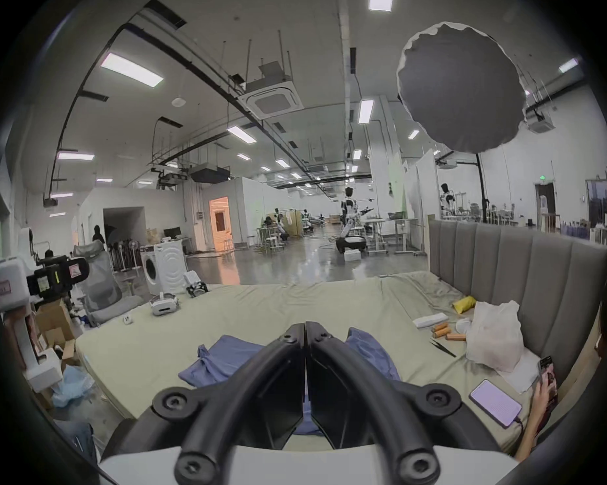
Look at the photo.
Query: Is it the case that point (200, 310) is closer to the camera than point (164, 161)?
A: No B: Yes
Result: B: Yes
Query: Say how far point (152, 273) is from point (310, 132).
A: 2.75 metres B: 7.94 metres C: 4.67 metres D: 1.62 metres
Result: B: 7.94 metres
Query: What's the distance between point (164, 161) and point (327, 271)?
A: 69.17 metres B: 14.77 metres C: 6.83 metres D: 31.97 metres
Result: C: 6.83 metres
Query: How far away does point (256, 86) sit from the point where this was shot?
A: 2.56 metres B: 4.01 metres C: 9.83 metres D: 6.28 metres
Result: A: 2.56 metres
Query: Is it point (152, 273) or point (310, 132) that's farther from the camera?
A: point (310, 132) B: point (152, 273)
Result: A: point (310, 132)
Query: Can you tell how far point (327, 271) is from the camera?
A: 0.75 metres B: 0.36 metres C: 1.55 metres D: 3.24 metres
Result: D: 3.24 metres
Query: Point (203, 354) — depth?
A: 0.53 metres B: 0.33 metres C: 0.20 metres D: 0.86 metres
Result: A: 0.53 metres
